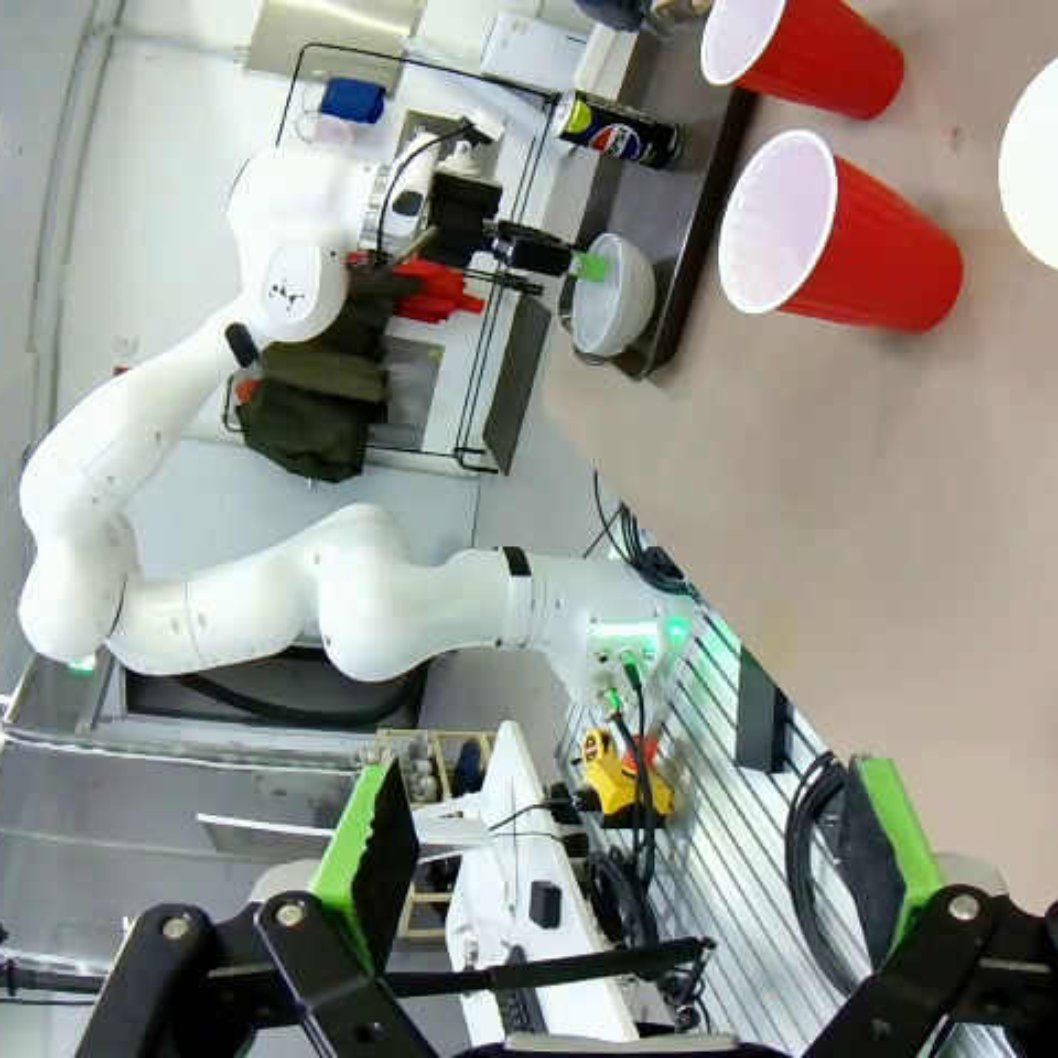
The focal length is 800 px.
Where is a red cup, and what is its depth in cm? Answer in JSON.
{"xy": [856, 254], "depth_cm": 34.2}
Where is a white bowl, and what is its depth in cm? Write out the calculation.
Position in the image: (611, 309)
Edges: (596, 354), (632, 245)
Size in pixels = √((632 - 596)² + (354 - 245)²) = 115 px
Physical size ≈ 10.4 cm
Depth = focal length · physical size / size in pixels = 800 · 10.4 / 115 = 72.3 cm
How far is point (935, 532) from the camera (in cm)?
39.7
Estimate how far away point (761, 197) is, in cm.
39.7
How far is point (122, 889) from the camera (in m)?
2.856
